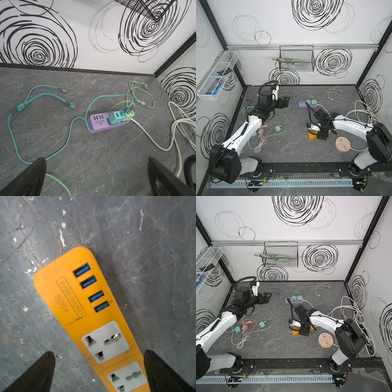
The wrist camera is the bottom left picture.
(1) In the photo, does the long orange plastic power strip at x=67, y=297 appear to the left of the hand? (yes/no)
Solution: Yes.
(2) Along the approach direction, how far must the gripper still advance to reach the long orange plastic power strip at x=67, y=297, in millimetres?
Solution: 13mm.
